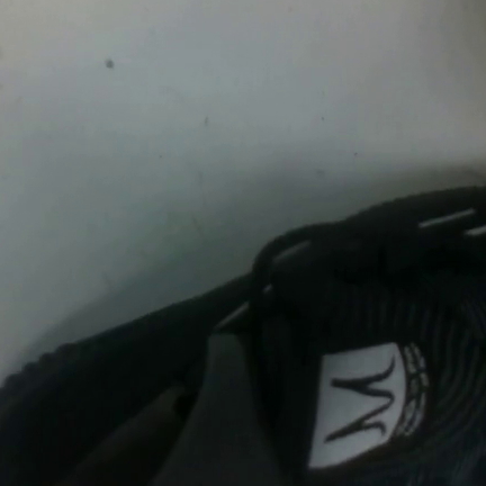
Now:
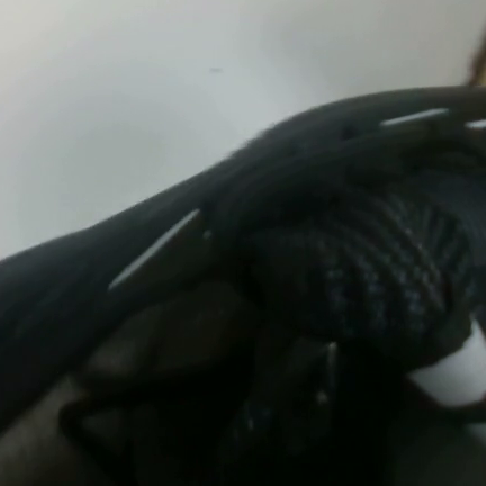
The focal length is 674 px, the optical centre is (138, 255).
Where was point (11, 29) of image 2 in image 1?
out of view
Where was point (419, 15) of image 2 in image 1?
out of view
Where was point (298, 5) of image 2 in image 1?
out of view
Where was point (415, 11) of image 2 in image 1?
out of view
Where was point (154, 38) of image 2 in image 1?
out of view
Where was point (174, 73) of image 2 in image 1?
out of view
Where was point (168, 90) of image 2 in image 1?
out of view
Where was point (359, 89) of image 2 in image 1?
out of view
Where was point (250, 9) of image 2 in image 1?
out of view
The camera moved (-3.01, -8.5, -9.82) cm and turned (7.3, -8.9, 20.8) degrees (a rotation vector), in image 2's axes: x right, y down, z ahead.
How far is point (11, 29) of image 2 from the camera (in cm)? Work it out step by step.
Match in image 1: out of view, so can't triangulate
Depth ≈ 49.3 cm
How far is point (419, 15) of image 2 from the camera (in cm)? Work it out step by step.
Match in image 1: out of view, so can't triangulate
Depth ≈ 41.2 cm
